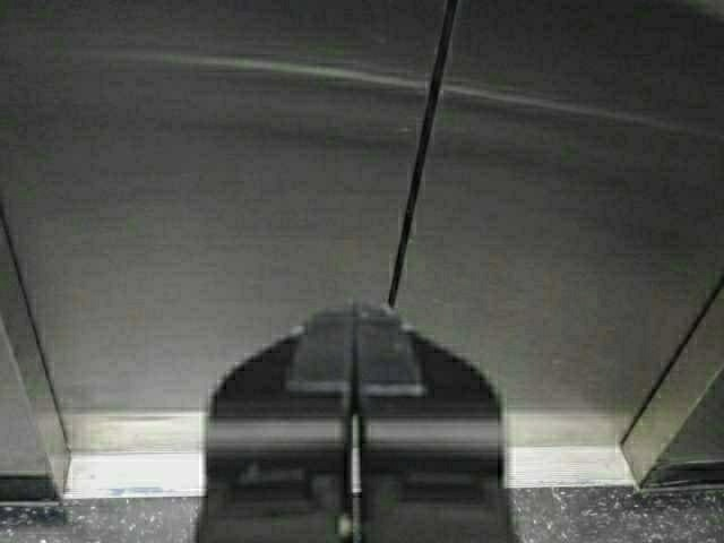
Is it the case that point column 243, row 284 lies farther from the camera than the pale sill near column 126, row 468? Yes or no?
No

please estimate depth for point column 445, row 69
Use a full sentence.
The range from the camera to point column 445, row 69 is 34.3 in.

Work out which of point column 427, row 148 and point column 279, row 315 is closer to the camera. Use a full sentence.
Of point column 427, row 148 and point column 279, row 315, the shallower in depth is point column 427, row 148.

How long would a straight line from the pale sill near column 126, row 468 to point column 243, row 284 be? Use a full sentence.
The distance of the pale sill near column 126, row 468 from point column 243, row 284 is about 17.7 in.

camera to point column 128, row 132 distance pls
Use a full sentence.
The depth at point column 128, row 132 is 35.1 in.

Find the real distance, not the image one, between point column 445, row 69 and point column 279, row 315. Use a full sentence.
Point column 279, row 315 lies at a distance from point column 445, row 69 of about 17.4 in.

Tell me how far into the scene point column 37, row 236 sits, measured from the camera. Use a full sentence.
From where the picture was taken, point column 37, row 236 is about 38.8 in away.

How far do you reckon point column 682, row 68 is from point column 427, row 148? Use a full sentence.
The segment joining point column 682, row 68 and point column 427, row 148 has a length of 12.4 in.

